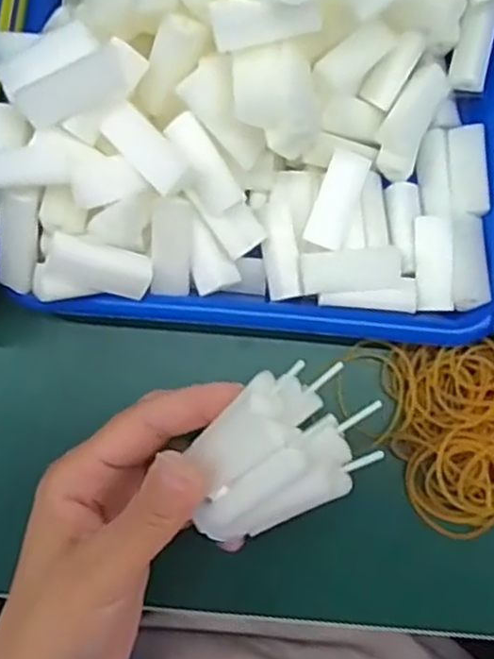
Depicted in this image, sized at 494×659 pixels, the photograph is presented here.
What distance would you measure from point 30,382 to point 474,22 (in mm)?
283

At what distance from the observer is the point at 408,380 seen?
349 mm

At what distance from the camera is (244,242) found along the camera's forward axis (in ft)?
1.089

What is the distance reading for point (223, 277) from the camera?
34.1cm

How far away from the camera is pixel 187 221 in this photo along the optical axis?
333mm

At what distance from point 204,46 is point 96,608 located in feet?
0.740

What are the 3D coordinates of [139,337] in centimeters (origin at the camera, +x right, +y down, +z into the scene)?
(-5.4, 0.3, 37.3)

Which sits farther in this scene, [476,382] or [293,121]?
[476,382]

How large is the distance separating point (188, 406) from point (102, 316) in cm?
7.7

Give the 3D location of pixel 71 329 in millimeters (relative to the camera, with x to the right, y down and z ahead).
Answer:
(-89, -1, 373)

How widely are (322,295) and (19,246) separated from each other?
0.138m

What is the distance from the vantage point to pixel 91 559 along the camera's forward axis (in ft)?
0.864

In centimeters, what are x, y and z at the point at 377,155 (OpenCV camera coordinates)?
(6.4, -8.5, 34.4)

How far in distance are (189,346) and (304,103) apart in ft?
0.460

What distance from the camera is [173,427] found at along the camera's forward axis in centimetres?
28.8

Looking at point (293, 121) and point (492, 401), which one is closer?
point (293, 121)

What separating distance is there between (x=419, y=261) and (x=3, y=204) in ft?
0.626

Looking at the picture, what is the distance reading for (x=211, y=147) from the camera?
1.027ft

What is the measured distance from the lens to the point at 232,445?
0.262m

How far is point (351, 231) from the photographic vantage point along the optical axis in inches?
13.25
